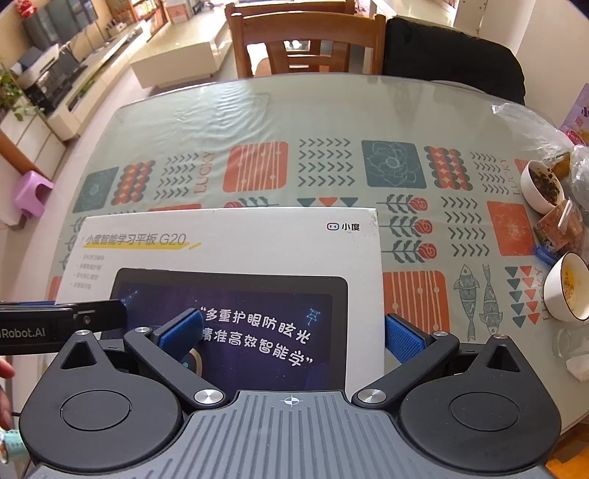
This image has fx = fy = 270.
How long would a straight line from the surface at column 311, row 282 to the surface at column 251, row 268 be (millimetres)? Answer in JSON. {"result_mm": 32}
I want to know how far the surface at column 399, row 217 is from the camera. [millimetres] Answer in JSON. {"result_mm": 372}
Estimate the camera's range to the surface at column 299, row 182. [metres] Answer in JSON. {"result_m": 0.406}
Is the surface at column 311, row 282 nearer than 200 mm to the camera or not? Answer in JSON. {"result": true}
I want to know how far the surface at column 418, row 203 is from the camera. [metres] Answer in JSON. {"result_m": 0.379}
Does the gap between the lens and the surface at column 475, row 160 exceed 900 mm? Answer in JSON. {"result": false}
